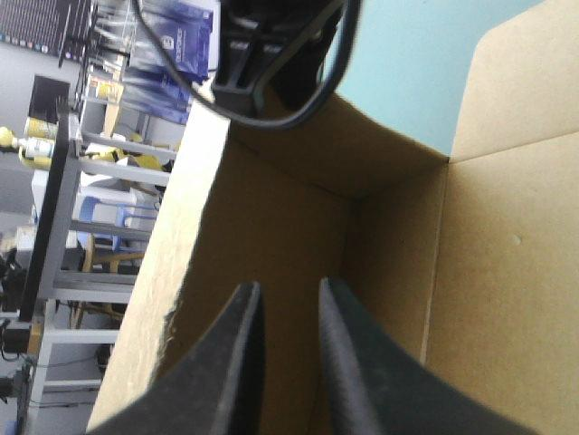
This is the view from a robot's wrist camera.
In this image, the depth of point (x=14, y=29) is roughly 4.37 m.
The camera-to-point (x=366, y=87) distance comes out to 0.47 m.
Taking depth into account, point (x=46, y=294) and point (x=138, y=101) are 0.98 m apart.
